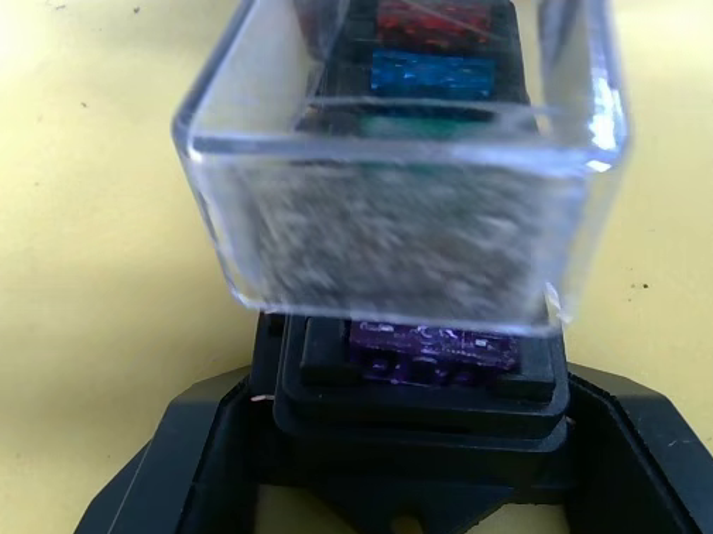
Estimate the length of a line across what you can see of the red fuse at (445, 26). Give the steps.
Physical size ≈ 1.9 cm
Endpoints: (377, 26), (489, 26)
Size in pixels = 489 − 377 = 112 px
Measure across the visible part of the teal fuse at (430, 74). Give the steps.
Physical size ≈ 1.8 cm
Endpoints: (372, 72), (493, 78)
Size in pixels = √((493 − 372)² + (78 − 72)²) = 121 px
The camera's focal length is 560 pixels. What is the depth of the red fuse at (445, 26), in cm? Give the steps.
Depth = focal length × physical size ÷ size in pixels = 560 × 1.9 ÷ 112 = 9.5 cm
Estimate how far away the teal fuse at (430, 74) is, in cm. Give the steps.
Depth = focal length × physical size ÷ size in pixels = 560 × 1.8 ÷ 121 = 8.3 cm
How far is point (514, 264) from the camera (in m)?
0.060
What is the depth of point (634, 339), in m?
0.103
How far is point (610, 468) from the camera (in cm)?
6.9
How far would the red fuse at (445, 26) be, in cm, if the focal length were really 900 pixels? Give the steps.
Depth = focal length × physical size ÷ size in pixels = 900 × 1.9 ÷ 112 = 15.3 cm
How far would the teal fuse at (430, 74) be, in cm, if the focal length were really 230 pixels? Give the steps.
Depth = focal length × physical size ÷ size in pixels = 230 × 1.8 ÷ 121 = 3.4 cm
